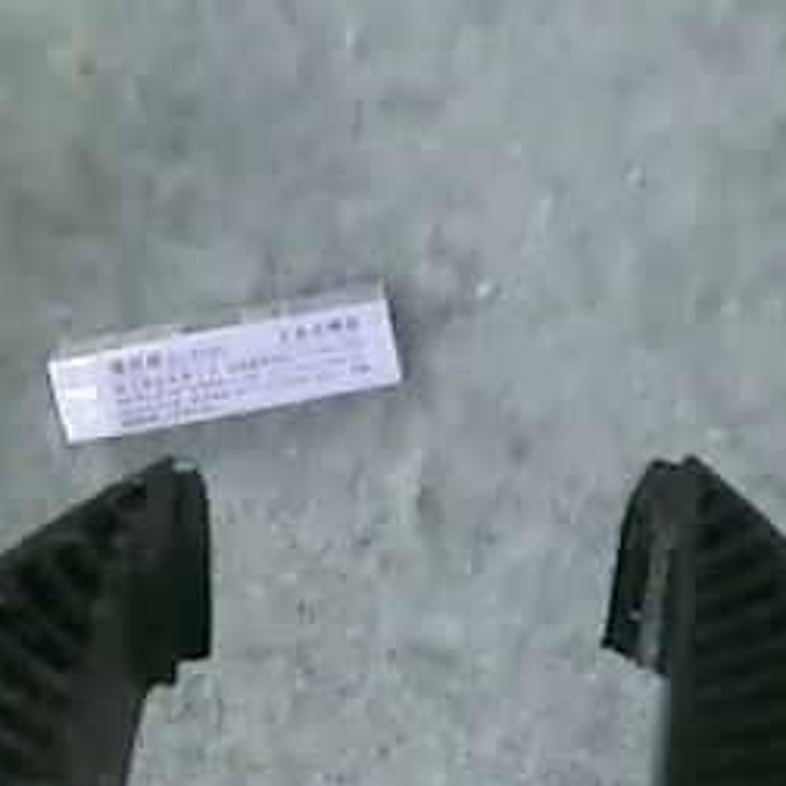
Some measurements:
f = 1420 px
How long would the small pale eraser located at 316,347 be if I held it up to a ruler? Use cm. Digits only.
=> 6.1
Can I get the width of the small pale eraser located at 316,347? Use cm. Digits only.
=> 1.7
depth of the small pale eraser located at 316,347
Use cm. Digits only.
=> 25.2
